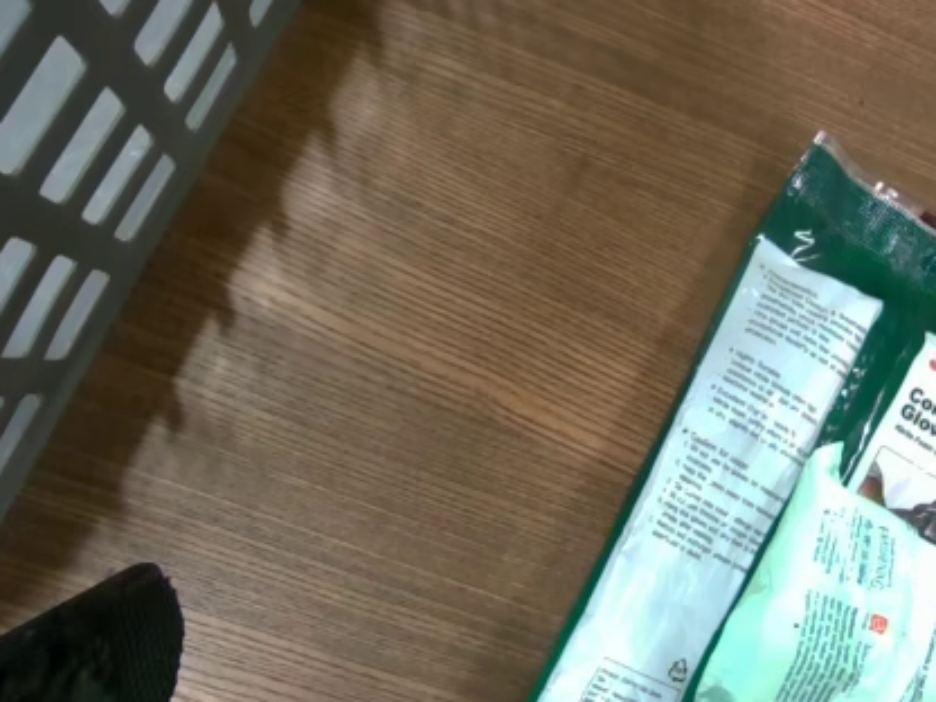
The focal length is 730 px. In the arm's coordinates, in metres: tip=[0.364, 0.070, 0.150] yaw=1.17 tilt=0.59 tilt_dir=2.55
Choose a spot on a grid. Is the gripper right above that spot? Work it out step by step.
Grid: at (52, 59)
Going straight down, the gripper lands at: (496, 499)
Offset right in the picture ≈ -0.090 m
Offset up in the picture ≈ 0.090 m
Picture right, in the arm's axes = (cos(yaw), sin(yaw)) = (cos(1.17), sin(1.17)) = (0.390, 0.921)
Picture up, in the arm's axes = (-sin(yaw), cos(yaw)) = (-0.921, 0.390)
Move = offset right × picture right + offset up × picture up = -0.090 × (0.390, 0.921) + 0.090 × (-0.921, 0.390) = (-0.118, -0.048) m
New position = tip + move = (0.364, 0.070) + (-0.118, -0.048) = (0.246, 0.022) m
Distance to move = √((-0.118)² + (-0.048)²) = 0.127 m
Lined up (within 0.02 m)? 0.127 ≥ 0.02, so no
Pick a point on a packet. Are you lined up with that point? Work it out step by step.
Packet: at (867, 300)
Going straight down, the gripper lands at: (496, 499)
Offset right in the picture ≈ 0.135 m
Offset up in the picture ≈ 0.074 m
Picture right, in the arm's axes = (cos(yaw), sin(yaw)) = (cos(1.17), sin(1.17)) = (0.390, 0.921)
Picture up, in the arm's axes = (-sin(yaw), cos(yaw)) = (-0.921, 0.390)
Move = offset right × picture right + offset up × picture up = 0.135 × (0.390, 0.921) + 0.074 × (-0.921, 0.390) = (-0.016, 0.153) m
New position = tip + move = (0.364, 0.070) + (-0.016, 0.153) = (0.348, 0.223) m
Distance to move = √((-0.016)² + 0.153²) = 0.154 m
Lined up (within 0.02 m)? 0.154 ≥ 0.02, so no
